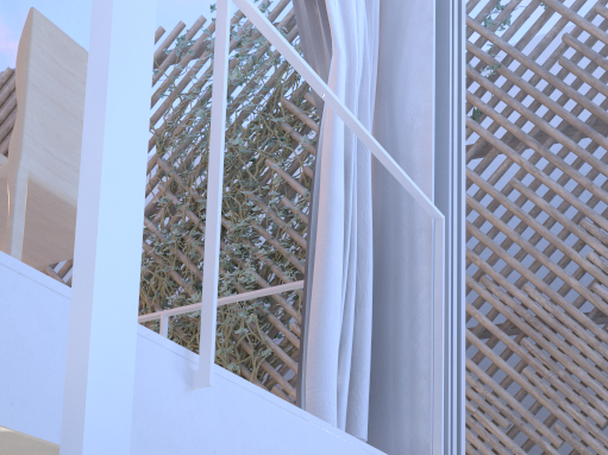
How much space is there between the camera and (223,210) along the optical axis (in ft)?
14.8

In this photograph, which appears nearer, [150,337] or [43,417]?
[43,417]

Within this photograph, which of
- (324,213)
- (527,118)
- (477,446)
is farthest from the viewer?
(527,118)

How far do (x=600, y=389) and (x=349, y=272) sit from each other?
1927mm

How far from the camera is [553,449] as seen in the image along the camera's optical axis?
3410 mm

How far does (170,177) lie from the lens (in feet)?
15.5

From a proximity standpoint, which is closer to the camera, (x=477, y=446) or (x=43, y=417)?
(x=43, y=417)

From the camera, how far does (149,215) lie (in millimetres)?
4879

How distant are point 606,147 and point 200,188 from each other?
1.79 metres

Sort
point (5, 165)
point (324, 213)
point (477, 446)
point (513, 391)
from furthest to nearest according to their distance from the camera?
point (513, 391), point (477, 446), point (324, 213), point (5, 165)

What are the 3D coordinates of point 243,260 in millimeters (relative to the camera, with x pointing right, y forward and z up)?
(-256, 4377, -148)

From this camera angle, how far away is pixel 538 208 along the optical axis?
12.9 ft

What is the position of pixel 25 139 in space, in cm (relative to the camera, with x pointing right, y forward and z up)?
(-32, 128, 9)

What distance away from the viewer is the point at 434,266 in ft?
6.09

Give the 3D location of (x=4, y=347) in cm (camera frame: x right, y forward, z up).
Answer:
(-28, 96, -11)

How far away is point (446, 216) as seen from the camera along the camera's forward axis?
2.00 meters

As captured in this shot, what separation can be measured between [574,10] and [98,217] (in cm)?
423

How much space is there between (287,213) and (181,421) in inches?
129

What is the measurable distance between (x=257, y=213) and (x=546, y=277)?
4.45 feet

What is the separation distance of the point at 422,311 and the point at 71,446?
1621mm

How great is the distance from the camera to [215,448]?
1.18 m

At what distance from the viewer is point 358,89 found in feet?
6.67

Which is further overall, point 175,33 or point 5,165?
point 175,33
